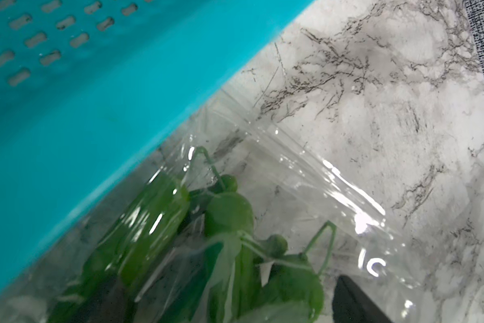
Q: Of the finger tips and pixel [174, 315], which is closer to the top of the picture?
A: The finger tips are nearer the top of the picture than pixel [174, 315].
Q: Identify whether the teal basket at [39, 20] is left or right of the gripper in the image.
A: For the teal basket at [39, 20], it's left.
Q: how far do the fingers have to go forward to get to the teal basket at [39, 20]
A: Approximately 66 mm.
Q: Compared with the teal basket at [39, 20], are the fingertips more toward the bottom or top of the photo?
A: The fingertips are closer to the bottom edge than the teal basket at [39, 20].
